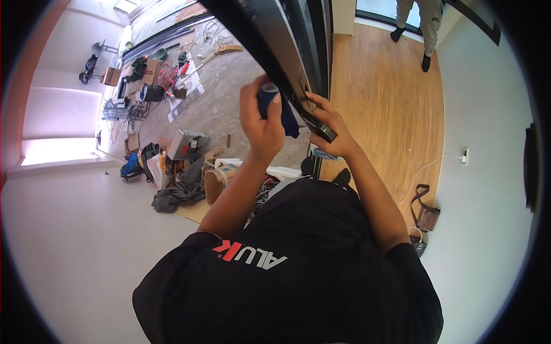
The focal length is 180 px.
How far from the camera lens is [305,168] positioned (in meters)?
1.375

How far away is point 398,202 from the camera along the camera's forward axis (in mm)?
1146

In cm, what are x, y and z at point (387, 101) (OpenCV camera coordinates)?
(95.6, -54.0, 111.4)

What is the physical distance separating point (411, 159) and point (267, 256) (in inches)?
57.85

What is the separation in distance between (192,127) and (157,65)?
4.320 feet

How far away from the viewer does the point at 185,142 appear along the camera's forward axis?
1534 mm

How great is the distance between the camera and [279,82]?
237 millimetres

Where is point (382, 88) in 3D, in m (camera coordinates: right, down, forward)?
(0.932, -0.652, 1.113)

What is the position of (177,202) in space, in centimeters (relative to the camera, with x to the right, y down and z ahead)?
(-87.8, 32.3, 152.0)

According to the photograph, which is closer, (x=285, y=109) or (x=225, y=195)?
(x=285, y=109)

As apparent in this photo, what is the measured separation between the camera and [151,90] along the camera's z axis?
1832 mm

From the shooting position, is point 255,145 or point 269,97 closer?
point 269,97

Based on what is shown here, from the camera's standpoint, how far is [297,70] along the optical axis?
0.871 ft

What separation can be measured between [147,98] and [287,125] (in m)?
2.430

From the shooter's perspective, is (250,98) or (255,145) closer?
(250,98)

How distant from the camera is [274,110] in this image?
0.841 ft

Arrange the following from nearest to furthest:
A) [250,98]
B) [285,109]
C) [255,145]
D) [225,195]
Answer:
[250,98], [285,109], [255,145], [225,195]

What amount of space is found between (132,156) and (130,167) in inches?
15.74

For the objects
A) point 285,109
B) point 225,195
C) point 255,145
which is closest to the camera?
point 285,109

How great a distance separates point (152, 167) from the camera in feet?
5.604

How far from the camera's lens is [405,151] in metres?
1.098

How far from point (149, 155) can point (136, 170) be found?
14.24 inches

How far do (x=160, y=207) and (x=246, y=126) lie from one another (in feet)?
4.778
